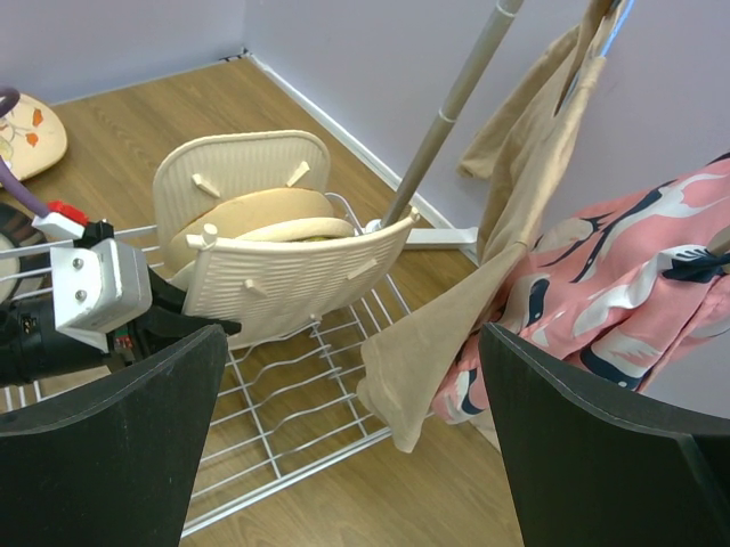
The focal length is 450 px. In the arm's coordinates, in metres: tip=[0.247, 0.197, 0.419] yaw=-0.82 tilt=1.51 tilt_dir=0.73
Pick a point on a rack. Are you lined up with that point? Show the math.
Rack: pixel (290, 418)
Going straight down, the gripper lands at: (249, 518)
Offset right in the picture ≈ 0.032 m
Offset up in the picture ≈ 0.106 m
Picture right, in the arm's axes = (cos(yaw), sin(yaw)) = (cos(-0.82), sin(-0.82)) = (0.682, -0.731)
Picture up, in the arm's axes = (-sin(yaw), cos(yaw)) = (0.731, 0.682)
Move = offset right × picture right + offset up × picture up = 0.032 × (0.682, -0.731) + 0.106 × (0.731, 0.682) = (0.099, 0.049) m
New position = tip + move = (0.247, 0.197) + (0.099, 0.049) = (0.346, 0.246) m
Distance to move = √(0.099² + 0.049²) = 0.110 m
Lined up (within 0.02 m)? 0.110 ≥ 0.02, so no
